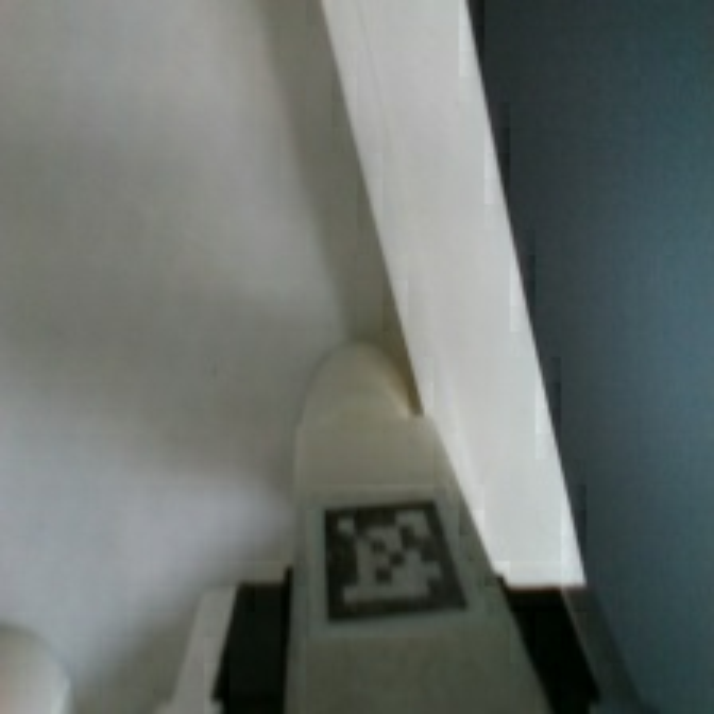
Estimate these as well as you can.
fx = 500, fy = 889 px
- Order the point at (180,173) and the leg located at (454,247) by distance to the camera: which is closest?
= leg located at (454,247)
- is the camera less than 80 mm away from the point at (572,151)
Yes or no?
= no
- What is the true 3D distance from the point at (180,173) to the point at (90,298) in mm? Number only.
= 32
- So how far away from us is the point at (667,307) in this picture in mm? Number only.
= 147
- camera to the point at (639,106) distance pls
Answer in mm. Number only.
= 137
